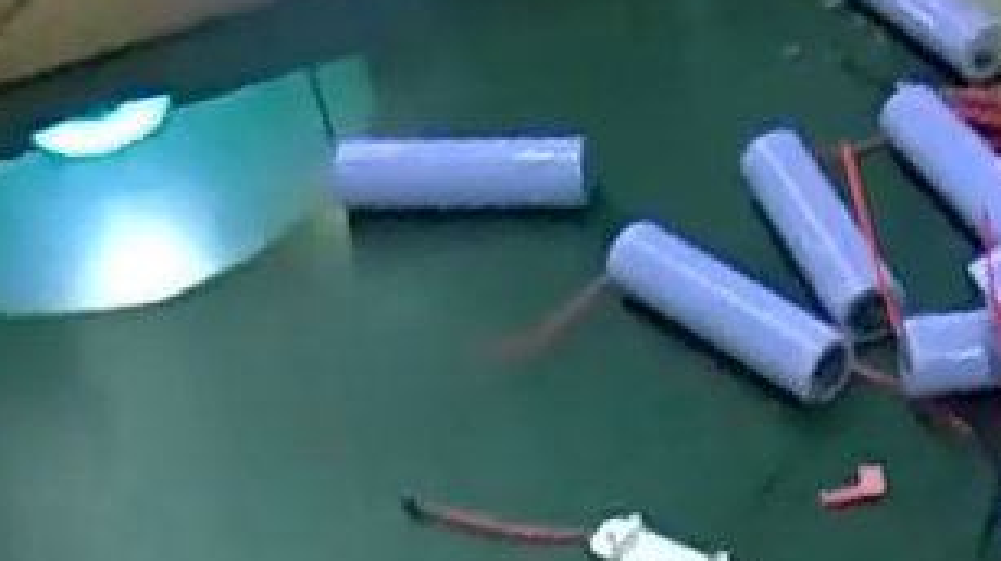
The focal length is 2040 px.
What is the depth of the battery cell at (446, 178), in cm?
52.6
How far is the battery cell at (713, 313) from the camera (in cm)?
48.7
